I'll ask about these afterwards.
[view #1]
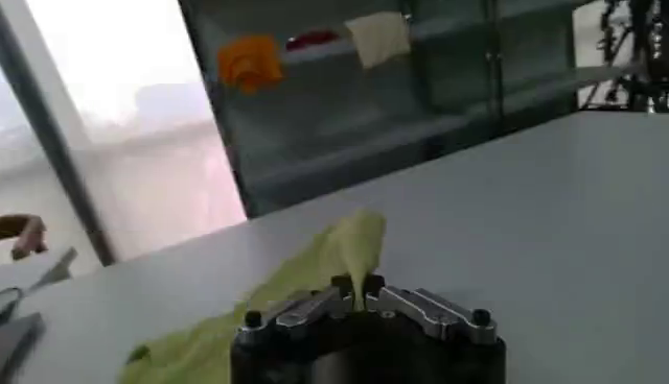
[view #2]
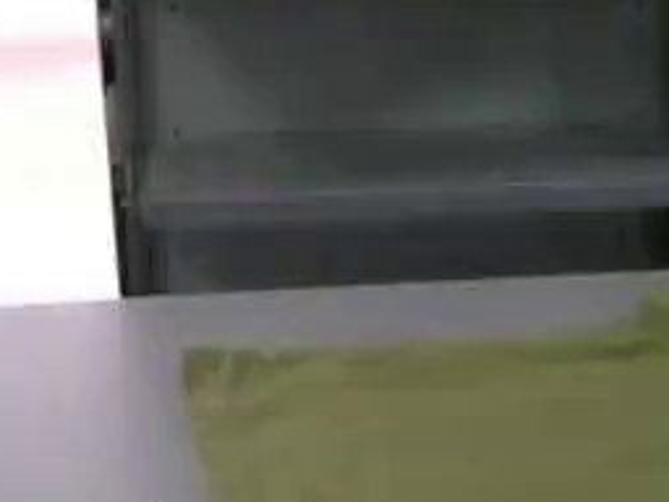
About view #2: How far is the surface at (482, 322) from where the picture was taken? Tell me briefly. 0.526 m from the camera.
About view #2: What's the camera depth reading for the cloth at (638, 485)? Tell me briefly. Somewhere near 0.354 m.
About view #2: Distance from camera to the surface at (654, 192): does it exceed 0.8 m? Yes
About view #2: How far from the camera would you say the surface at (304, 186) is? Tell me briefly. 1.137 m from the camera.
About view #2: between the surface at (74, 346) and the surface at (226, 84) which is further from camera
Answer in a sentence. The surface at (226, 84) is the more distant one.
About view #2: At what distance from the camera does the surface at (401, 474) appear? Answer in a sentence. The depth is 0.360 m.
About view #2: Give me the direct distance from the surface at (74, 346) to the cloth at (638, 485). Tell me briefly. Best guess: 0.308 m.
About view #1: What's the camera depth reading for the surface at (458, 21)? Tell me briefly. Approximately 1.234 m.
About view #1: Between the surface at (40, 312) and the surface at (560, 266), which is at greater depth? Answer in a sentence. The surface at (40, 312) is further away.
